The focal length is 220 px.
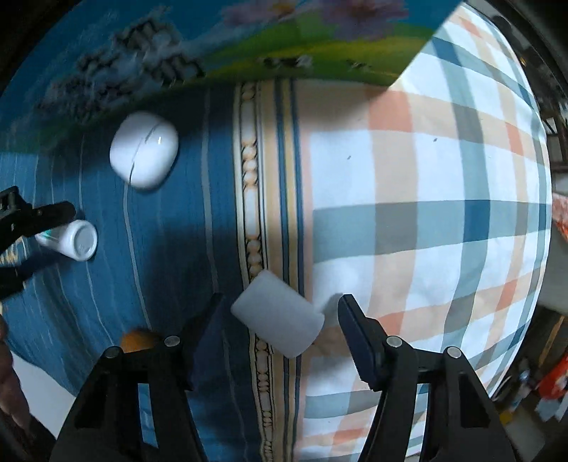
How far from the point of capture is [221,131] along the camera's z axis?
11.4 cm

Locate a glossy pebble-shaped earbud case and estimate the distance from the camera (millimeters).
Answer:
[143,158], 104 millimeters

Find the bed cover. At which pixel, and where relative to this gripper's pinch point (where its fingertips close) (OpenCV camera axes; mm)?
(408, 213), offset (75, -53, -14)

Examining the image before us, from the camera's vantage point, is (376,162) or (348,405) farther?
(348,405)

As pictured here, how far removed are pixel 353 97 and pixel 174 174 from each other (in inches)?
4.67

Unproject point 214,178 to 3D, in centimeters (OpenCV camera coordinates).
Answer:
(-3.9, -3.6, 11.9)

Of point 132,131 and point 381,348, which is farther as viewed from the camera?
point 132,131

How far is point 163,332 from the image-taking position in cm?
14.1

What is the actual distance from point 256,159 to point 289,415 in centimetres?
20.4

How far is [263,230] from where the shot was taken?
0.402 ft

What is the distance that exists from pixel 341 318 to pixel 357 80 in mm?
141

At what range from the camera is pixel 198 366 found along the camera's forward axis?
0.06 metres

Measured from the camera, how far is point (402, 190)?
0.11 metres

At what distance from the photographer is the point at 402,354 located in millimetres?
61

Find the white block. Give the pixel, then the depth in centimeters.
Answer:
[278,316], 10.2 centimeters

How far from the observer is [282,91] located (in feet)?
0.35

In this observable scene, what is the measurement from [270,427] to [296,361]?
9.8cm

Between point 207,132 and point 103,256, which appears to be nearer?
point 207,132

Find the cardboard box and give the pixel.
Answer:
(248, 42)

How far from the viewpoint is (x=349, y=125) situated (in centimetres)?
10.9

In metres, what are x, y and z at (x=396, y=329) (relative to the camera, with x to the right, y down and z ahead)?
(0.080, 0.061, 0.129)
